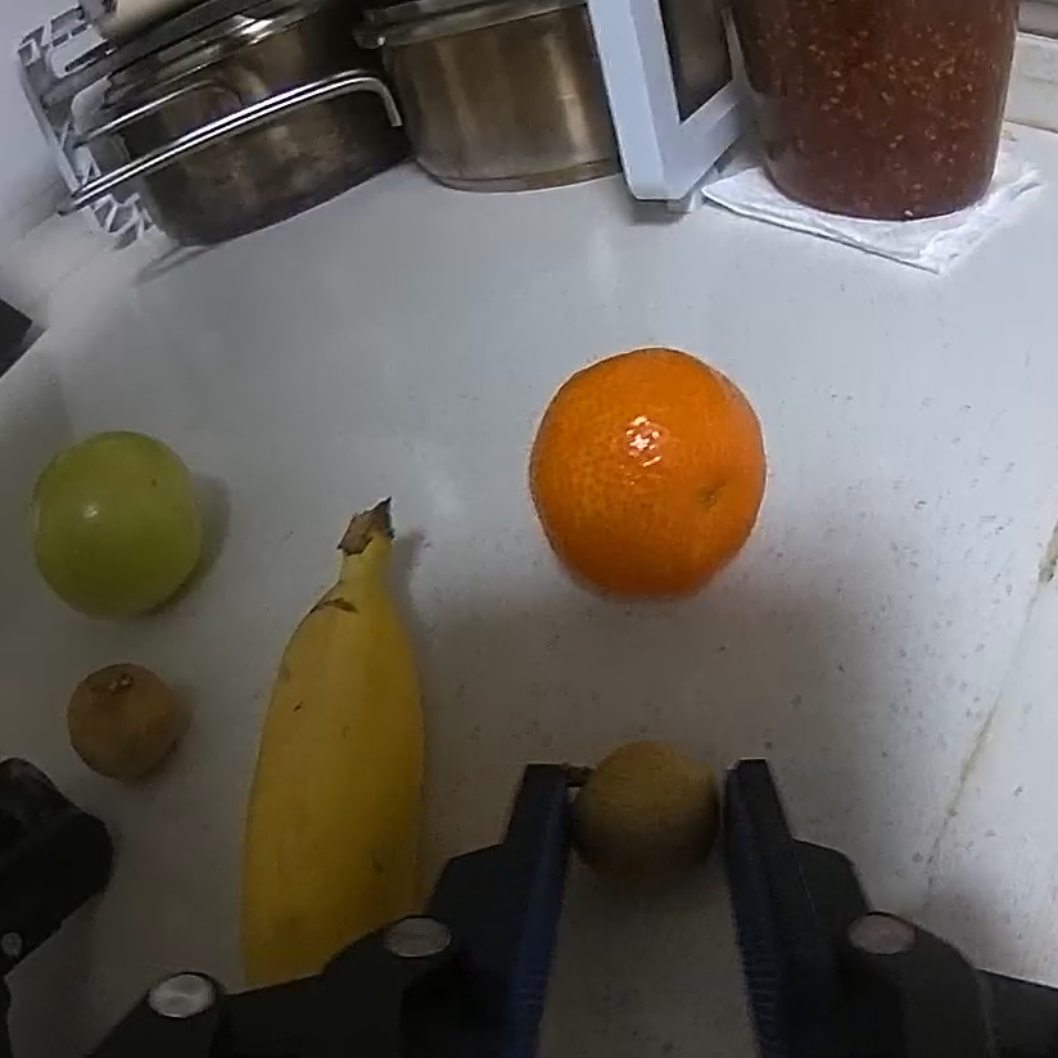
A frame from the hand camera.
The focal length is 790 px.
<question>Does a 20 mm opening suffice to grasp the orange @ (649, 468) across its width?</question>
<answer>No</answer>
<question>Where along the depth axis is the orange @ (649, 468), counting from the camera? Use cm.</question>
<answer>Somewhere near 13.3 cm.</answer>
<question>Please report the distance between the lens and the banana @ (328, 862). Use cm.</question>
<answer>It's about 10.9 cm away.</answer>
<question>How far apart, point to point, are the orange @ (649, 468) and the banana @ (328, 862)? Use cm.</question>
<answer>Roughly 8.3 cm.</answer>
